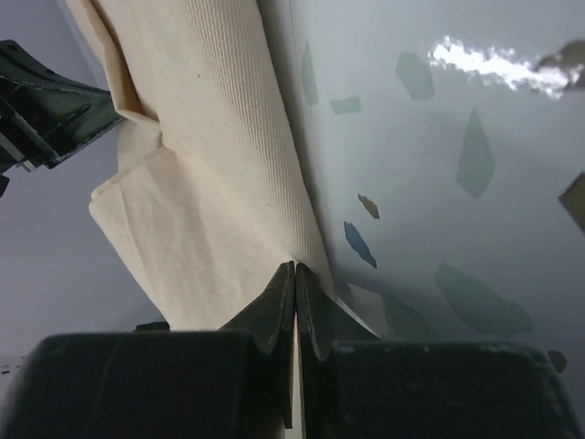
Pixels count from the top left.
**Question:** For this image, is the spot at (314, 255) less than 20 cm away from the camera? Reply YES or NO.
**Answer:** YES

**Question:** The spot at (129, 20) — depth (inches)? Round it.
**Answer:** I'd estimate 7 in.

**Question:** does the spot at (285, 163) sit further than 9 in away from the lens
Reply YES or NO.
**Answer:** NO

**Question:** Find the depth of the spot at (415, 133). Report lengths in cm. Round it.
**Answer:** Its depth is about 7 cm.

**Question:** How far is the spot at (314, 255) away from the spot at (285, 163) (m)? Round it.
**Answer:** ~0.04 m

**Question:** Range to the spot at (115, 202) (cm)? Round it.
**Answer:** Somewhere near 22 cm.

